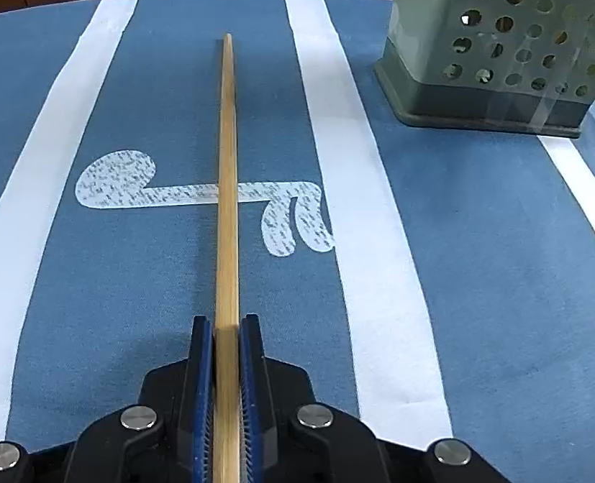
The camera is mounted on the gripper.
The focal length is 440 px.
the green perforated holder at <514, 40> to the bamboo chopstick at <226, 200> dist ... 15.1 cm
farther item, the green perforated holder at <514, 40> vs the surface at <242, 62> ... the surface at <242, 62>
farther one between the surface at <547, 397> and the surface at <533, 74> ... the surface at <533, 74>
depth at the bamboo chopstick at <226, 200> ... 15.7 cm
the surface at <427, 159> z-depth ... 19.4 cm
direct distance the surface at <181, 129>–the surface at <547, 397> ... 18.3 cm
